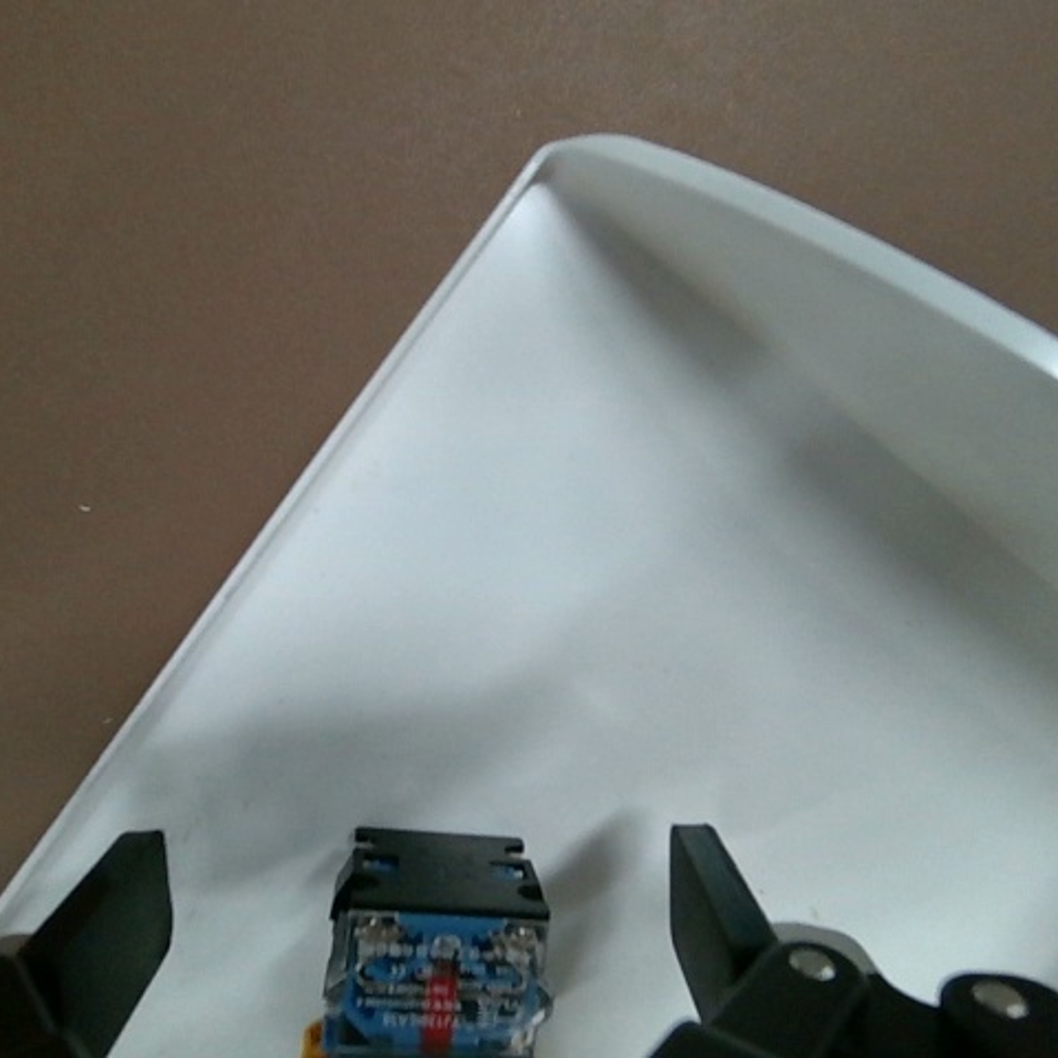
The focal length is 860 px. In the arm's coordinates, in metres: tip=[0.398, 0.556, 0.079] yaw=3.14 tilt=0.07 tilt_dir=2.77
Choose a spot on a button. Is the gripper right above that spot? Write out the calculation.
Button: pixel (437, 937)
Spot straight below the gripper: (418, 842)
Error right in the image ≈ 0.003 m
Error up in the image ≈ -0.003 m
Image right, in the arm's axes = (cos(yaw), sin(yaw)) = (cos(3.14), sin(3.14)) = (-1.000, 0.002)
Image up, in the arm's axes = (-sin(yaw), cos(yaw)) = (-0.002, -1.000)
Move = error right · image right + error up · image up = 0.003 · (-1.000, 0.002) + (-0.003) · (-0.002, -1.000) = (-0.003, 0.003) m
Target = tip + move = (0.398, 0.556) + (-0.003, 0.003) = (0.395, 0.559) m
Length of the move = √((-0.003)² + 0.003²) = 0.004 m
Lined up (within 0.02 m)? 0.004 < 0.02, so yes
